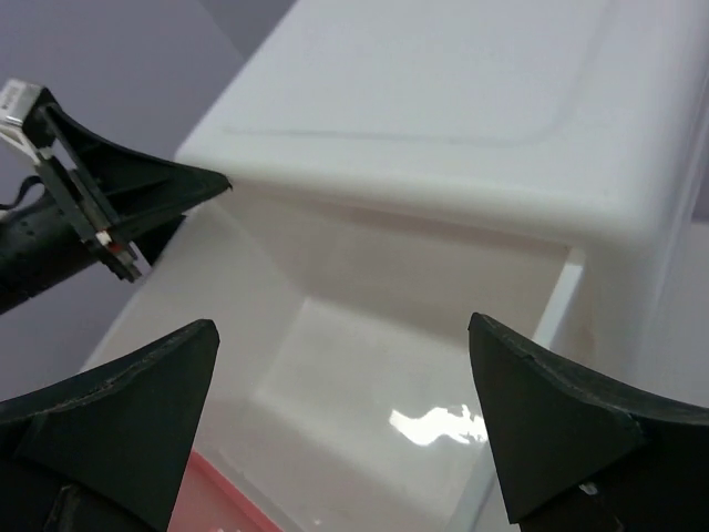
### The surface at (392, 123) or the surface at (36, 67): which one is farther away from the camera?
the surface at (36, 67)

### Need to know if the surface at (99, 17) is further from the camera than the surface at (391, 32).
yes

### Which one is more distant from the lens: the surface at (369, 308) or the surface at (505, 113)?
the surface at (369, 308)

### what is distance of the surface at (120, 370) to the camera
96 mm

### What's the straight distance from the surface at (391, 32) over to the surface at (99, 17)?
529 mm

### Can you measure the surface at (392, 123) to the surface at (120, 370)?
203 mm

